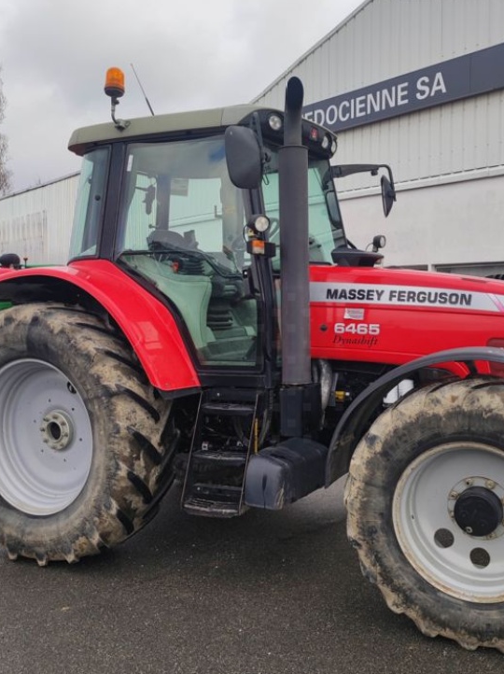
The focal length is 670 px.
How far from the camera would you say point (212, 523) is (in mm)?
4154

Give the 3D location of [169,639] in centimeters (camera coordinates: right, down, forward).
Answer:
(-33, 123, 273)

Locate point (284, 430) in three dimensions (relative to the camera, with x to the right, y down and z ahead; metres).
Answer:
(0.16, 0.46, 3.28)

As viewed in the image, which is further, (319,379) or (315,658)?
(319,379)

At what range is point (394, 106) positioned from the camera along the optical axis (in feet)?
39.3

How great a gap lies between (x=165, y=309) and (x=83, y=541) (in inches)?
47.9

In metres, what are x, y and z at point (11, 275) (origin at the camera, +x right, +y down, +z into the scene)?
(-1.34, -0.34, 3.78)

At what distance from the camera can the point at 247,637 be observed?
8.99ft

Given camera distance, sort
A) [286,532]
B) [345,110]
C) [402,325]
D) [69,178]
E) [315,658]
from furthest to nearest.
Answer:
[69,178]
[345,110]
[286,532]
[402,325]
[315,658]

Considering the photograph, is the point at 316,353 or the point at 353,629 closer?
the point at 353,629

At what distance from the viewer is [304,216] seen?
316 centimetres

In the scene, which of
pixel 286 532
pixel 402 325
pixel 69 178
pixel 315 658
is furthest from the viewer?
pixel 69 178

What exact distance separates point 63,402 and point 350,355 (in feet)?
5.38

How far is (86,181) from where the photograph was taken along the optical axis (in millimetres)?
3853

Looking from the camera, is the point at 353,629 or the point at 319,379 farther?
the point at 319,379

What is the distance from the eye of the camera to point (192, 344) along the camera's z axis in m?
3.48

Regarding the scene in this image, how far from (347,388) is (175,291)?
1.04m

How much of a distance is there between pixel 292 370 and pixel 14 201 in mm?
23335

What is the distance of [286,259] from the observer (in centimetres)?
317

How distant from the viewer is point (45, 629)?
2.86 m

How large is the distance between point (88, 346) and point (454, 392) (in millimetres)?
1749

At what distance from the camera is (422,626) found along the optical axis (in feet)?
8.55

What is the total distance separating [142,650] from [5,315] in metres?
1.90
